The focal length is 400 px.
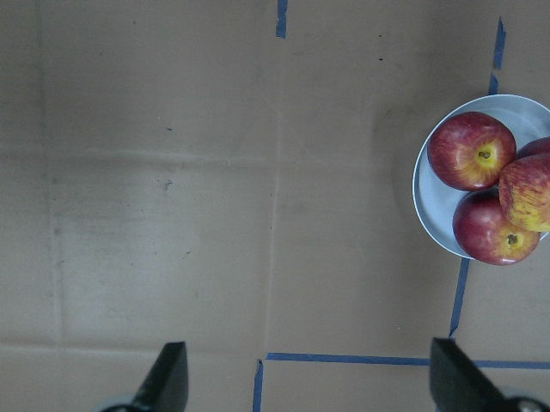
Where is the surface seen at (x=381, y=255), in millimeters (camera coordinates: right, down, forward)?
(125, 57, 470)

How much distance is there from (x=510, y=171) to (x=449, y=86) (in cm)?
12.1

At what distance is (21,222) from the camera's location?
0.446m

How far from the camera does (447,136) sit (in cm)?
38.7

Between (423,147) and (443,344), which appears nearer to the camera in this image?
(443,344)

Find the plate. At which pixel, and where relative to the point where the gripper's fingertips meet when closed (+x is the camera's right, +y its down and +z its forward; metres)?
(430, 206), offset (0.163, -0.059, 0.293)

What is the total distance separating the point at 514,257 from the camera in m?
0.408

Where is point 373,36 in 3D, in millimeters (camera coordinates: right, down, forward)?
(102, -180, 419)

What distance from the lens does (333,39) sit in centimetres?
41.9

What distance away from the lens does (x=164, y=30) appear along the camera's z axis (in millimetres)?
411

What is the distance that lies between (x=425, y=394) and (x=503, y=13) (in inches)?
18.00

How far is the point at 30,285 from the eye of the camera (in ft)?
1.513

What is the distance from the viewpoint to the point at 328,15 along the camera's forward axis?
41.3cm

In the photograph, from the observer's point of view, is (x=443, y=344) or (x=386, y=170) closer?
(x=443, y=344)

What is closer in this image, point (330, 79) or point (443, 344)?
point (443, 344)

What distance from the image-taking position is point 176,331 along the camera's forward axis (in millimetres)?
480

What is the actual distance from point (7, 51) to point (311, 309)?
43.4 cm

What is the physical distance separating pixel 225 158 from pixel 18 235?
251mm
